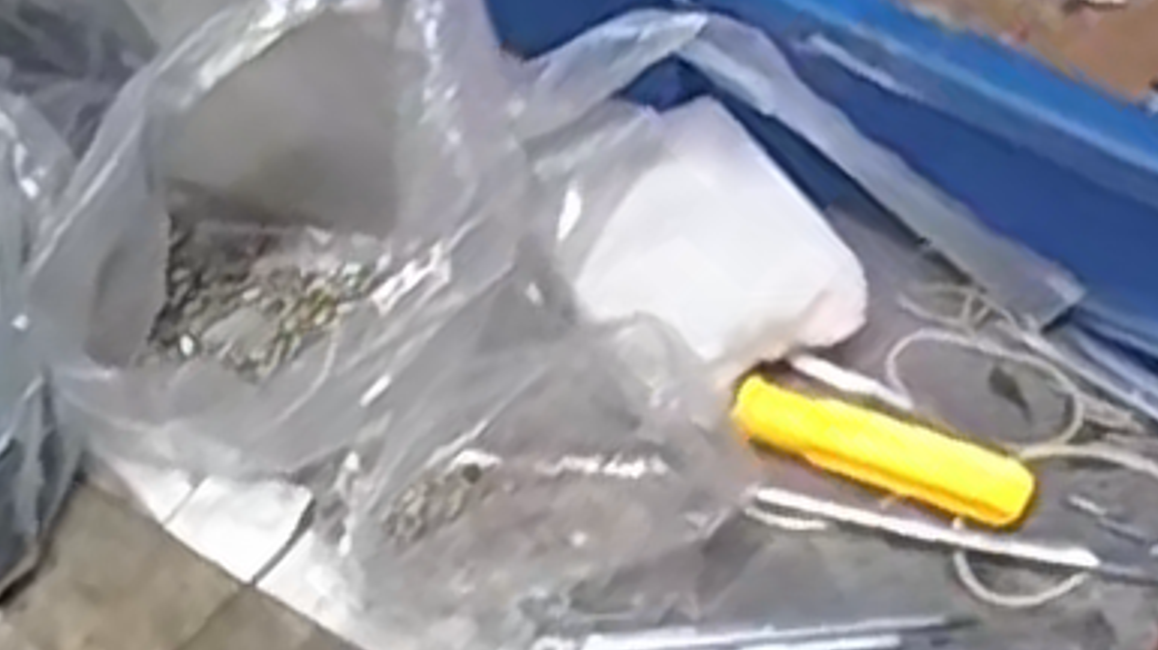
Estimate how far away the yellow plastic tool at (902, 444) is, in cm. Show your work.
Edge pixels: (733, 403), (1034, 503)
True span across the view ≈ 7.4 cm
Span in the image = √((1034 − 733)² + (503 − 403)²) = 317 px
Focal length ≈ 1940 px
Depth = focal length × true span ÷ span in the image = 1940 × 7.4 ÷ 317 = 45.3 cm
